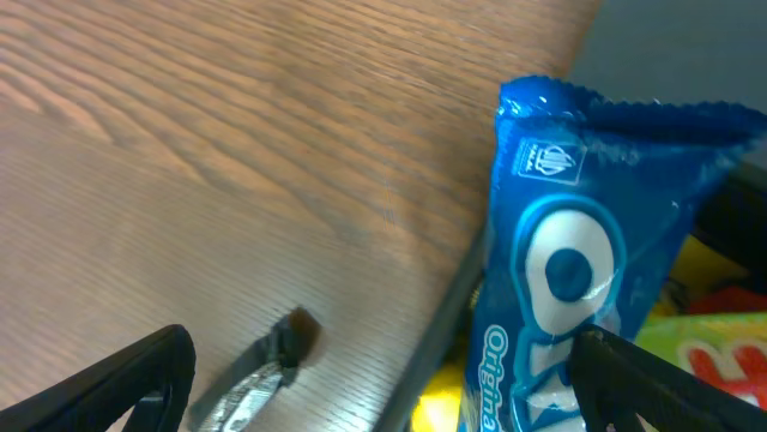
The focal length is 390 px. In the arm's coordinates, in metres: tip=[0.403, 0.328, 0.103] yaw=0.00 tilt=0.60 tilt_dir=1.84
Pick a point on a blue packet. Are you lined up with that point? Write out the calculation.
Blue packet: pixel (608, 168)
Going straight down, the gripper lands at: (418, 312)
Error right in the picture ≈ 0.056 m
Error up in the picture ≈ 0.045 m
Picture right, in the arm's axes = (cos(yaw), sin(yaw)) = (cos(0.00), sin(0.00)) = (1.000, 0.000)
Picture up, in the arm's axes = (-sin(yaw), cos(yaw)) = (0.000, 1.000)
Move = error right × picture right + error up × picture up = 0.056 × (1.000, 0.000) + 0.045 × (0.000, 1.000) = (0.056, 0.045) m
Target = tip + move = (0.403, 0.328) + (0.056, 0.045) = (0.459, 0.373) m
Length of the move = √(0.056² + 0.045²) = 0.072 m
Lined up (within 0.02 m)? 0.072 ≥ 0.02, so no
